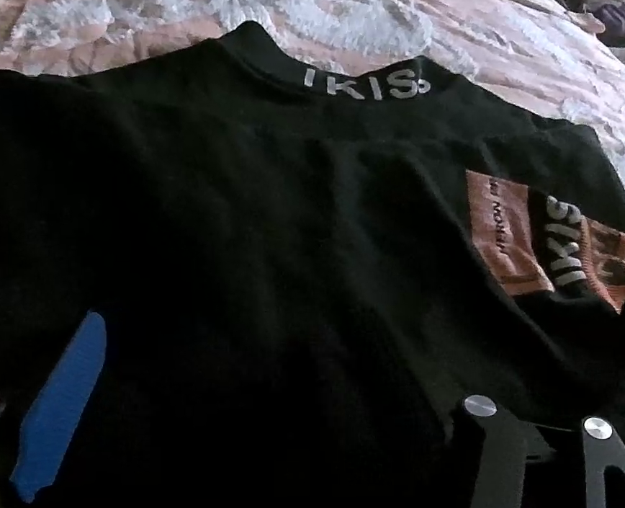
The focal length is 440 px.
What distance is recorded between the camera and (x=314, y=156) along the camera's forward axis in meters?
0.190

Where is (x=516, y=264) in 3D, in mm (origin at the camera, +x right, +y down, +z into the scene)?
(97, 7, 194)

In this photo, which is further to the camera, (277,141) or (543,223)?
(543,223)

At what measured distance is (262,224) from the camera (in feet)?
0.512

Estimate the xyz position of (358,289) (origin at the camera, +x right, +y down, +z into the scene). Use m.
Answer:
(0.016, 0.012, 0.155)

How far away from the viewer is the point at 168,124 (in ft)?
0.542

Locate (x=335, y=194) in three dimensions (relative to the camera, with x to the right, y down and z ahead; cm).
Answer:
(0.9, -2.4, 18.0)

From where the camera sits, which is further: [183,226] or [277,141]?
[277,141]

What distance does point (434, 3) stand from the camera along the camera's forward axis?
16.28 inches

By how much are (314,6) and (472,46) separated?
0.159 metres

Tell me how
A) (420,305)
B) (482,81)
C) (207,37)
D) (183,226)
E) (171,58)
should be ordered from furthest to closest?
(482,81)
(207,37)
(171,58)
(420,305)
(183,226)

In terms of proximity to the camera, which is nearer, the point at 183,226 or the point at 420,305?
the point at 183,226

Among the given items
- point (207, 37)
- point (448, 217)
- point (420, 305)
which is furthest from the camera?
point (207, 37)

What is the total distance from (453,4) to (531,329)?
426mm

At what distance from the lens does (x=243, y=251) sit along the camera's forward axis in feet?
0.476

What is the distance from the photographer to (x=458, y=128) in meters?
0.247

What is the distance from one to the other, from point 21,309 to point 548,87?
1.442ft

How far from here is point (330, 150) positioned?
0.641 feet

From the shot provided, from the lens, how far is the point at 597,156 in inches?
10.49

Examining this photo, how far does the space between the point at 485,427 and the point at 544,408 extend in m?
0.098

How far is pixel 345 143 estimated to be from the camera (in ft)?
0.679

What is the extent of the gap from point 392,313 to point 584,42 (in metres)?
0.627

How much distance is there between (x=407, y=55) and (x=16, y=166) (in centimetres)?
28.6
